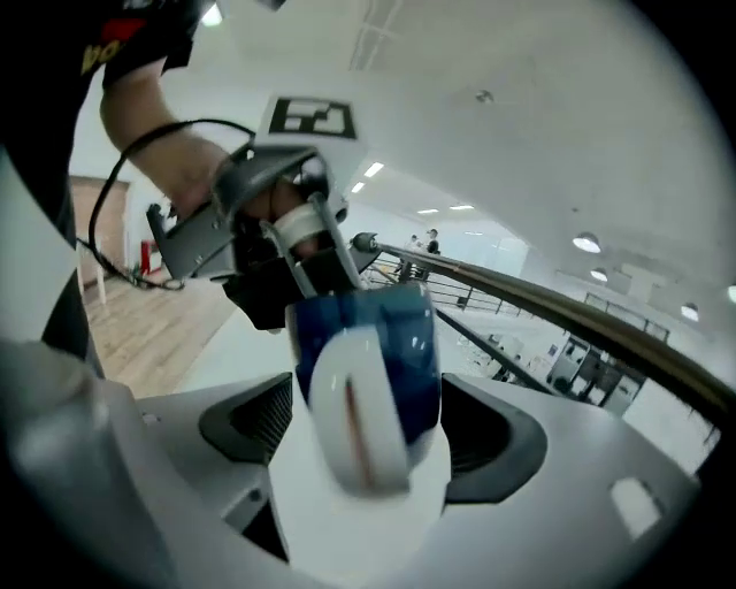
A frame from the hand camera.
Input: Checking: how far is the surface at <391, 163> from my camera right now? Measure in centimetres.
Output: About 213.4 cm
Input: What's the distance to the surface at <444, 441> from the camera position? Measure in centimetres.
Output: About 19.6 cm
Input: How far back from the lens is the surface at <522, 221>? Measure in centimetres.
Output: About 283.8 cm
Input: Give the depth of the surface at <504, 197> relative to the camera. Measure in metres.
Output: About 2.474 m
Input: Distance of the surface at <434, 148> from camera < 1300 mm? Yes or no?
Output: No
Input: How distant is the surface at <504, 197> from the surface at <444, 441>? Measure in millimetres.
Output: About 3849 mm
